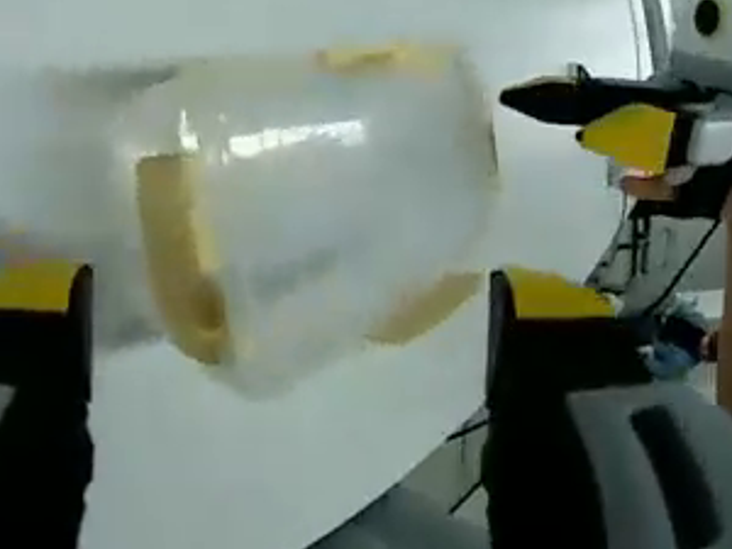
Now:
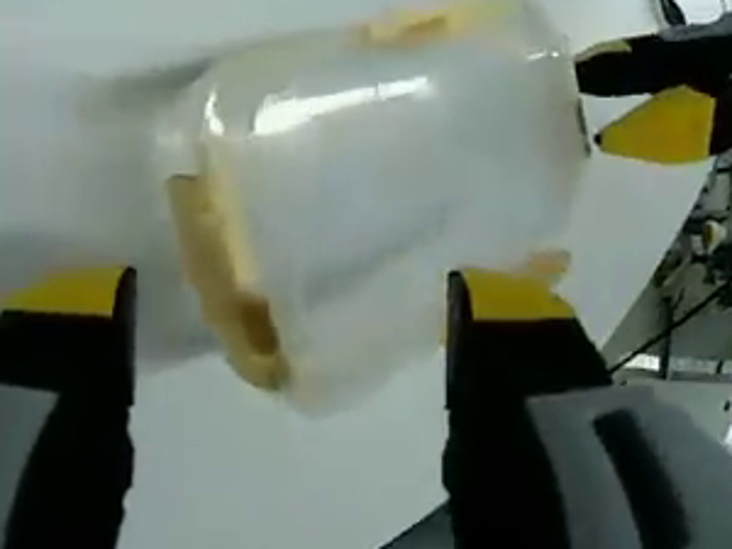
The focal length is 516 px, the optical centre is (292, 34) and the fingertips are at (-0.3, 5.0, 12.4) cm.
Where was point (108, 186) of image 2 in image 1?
[70, 181]
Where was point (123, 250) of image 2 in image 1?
[81, 245]
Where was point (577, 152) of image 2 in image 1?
[494, 181]
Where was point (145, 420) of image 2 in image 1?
[98, 415]
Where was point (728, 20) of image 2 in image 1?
[655, 80]
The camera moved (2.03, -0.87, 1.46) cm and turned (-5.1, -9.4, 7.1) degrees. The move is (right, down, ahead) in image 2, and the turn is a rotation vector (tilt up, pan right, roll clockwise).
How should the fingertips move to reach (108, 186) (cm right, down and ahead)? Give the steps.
Match in image 1: (70, 181)
Lens distortion: large, but it has little effect on this depth
Without the rotation = (70, 181) rotated by (5.1, 9.4, -7.1) degrees = (183, 146)
Shift in x = 183 - 108 = 75 px
Pixels from centre = 183 - 292 = -109 px
Depth = (focal length × move right - pixels from centre × move ahead) / shift = (516 × 2.03 - (-109) × 1.46) / 75 = (1047.48 - (-159.14)) / 75 = 1206.62 / 75 = 16.1 cm
Right of the camera ≈ -6.2 cm
Down from the camera ≈ 5.1 cm
Offset = (right, down, depth) - fingertips = (-6.2, 5.1, 16.1) - (-0.3, 5.0, 12.4) = (-5.9, 0.1, 3.7) cm
Between the fingers? no
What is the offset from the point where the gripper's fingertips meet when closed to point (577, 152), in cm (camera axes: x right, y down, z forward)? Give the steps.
Match in image 1: (494, 181)
Lens distortion: too large to triangulate
Depth by eye ≈ 21.3 cm
Right of the camera ≈ 13.5 cm
Down from the camera ≈ 5.6 cm
Offset = (right, down, depth) - fingertips = (13.5, 5.6, 21.3) - (-0.3, 5.0, 12.4) = (13.8, 0.6, 8.9) cm
Between the fingers? no
